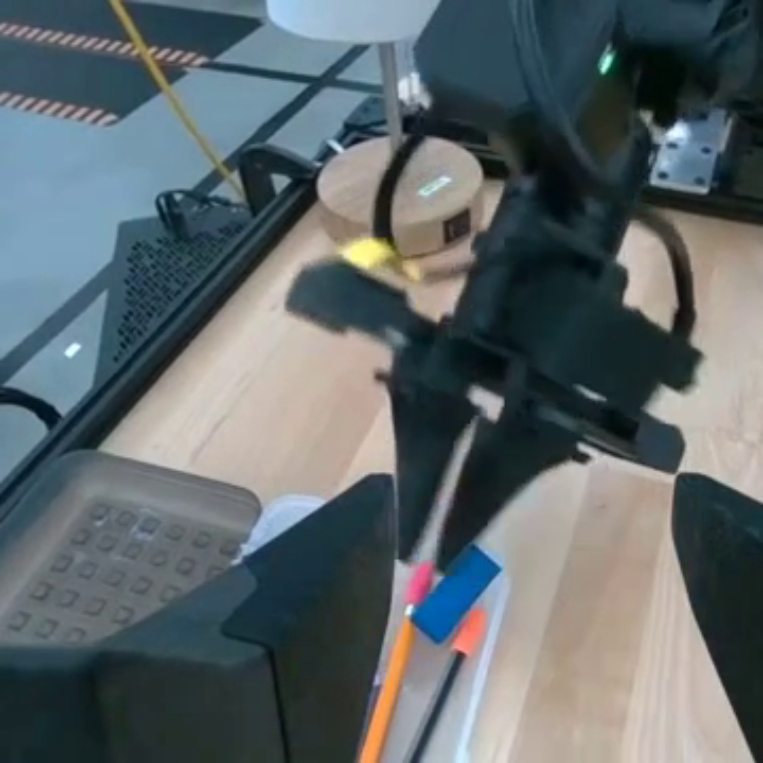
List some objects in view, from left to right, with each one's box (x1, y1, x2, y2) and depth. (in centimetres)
1. lamp with wooden base: [267, 0, 483, 256], 55.5 cm
2. orange marker: [360, 564, 432, 763], 35.0 cm
3. clear plastic tray: [377, 564, 511, 763], 32.9 cm
4. orange marker: [407, 608, 485, 763], 34.2 cm

